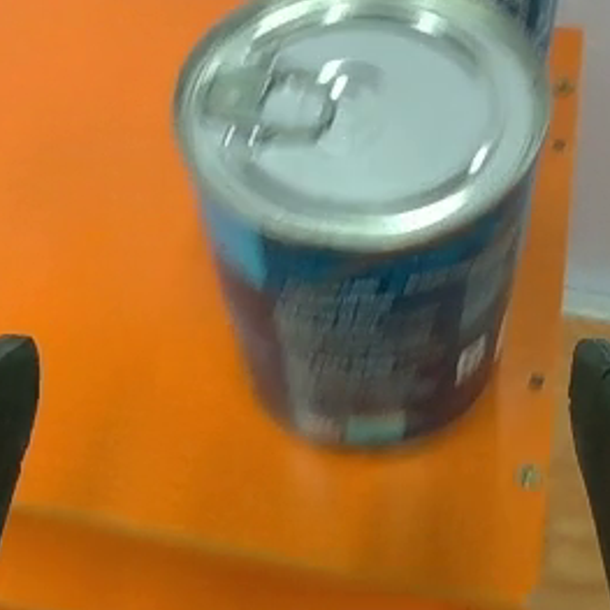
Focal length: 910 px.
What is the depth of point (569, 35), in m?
0.374
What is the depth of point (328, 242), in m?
0.185
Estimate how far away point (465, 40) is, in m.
0.215
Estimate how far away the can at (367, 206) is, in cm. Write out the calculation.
Actual size ≈ 7.6 cm
Edges: (213, 252), (536, 156)
Size in pixels = √((536 - 213)² + (252 - 156)²) = 337 px
Distance from the camera = focal length × actual size / size in pixels = 910 × 7.6 / 337 = 20.5 cm
